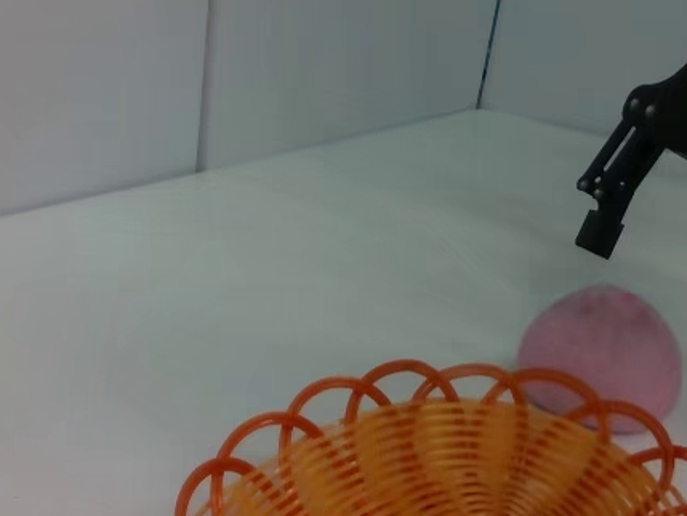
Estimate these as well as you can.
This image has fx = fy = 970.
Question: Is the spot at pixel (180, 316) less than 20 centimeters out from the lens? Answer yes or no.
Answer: no

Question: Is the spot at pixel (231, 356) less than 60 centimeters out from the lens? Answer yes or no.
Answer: yes

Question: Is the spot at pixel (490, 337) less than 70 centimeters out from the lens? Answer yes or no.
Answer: yes

